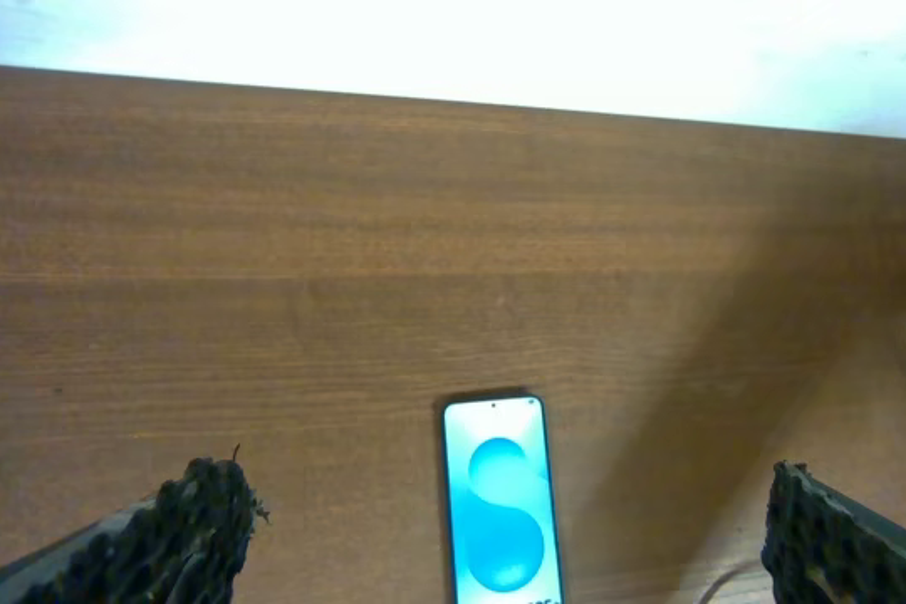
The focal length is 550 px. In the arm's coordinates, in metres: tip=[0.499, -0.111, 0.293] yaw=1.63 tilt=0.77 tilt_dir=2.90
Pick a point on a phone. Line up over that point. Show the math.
Phone: at (502, 510)
Spot straight below the gripper: (394, 464)
Error right in the image ≈ 0.076 m
Error up in the image ≈ -0.031 m
Image right, in the arm's axes = (cos(yaw), sin(yaw)) = (cos(1.63), sin(1.63)) = (-0.059, 0.998)
Image up, in the arm's axes = (-sin(yaw), cos(yaw)) = (-0.998, -0.059)
Move = error right × image right + error up × image up = 0.076 × (-0.059, 0.998) + (-0.031) × (-0.998, -0.059) = (0.026, 0.078) m
New position = tip + move = (0.499, -0.111) + (0.026, 0.078) = (0.525, -0.033) m
Distance to move = √(0.026² + 0.078²) = 0.082 m
Lined up already (within 0.02 m)? 0.082 ≥ 0.02, so no
